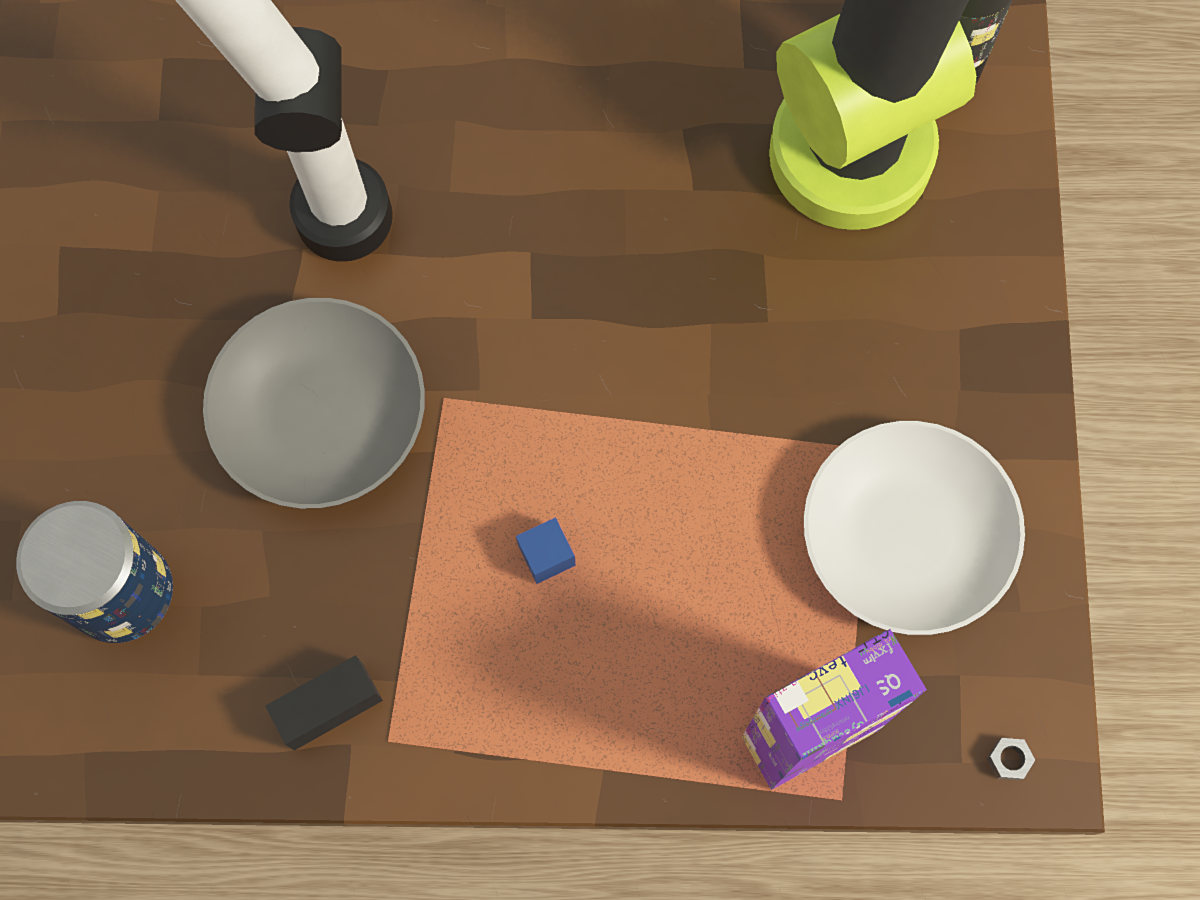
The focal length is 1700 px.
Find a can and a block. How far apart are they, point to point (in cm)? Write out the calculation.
Can: pixel (94, 572), depth ≈ 107.2 cm
Block: pixel (546, 550), depth ≈ 115.4 cm
Gap across the image ≈ 28.2 cm
Depth gap = 115.4 − 107.2 = 8.2 cm
Straight-line distance = √(gap across the image² + depth gap²) = √(28.2² + 8.2²) = 29.4 cm
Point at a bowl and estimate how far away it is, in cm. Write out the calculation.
Pixel: (914, 527)
Edges: (804, 528), (1023, 528)
Span in the image = 1023 − 804 = 219 px
Physical span ≈ 14.9 cm
Depth = focal length × physical span ÷ span in the image = 1700 × 14.9 ÷ 219 = 115.7 cm
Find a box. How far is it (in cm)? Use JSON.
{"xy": [831, 708], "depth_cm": 96.5}
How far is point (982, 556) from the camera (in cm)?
117.2
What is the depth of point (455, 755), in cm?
114.7
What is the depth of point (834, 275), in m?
1.244
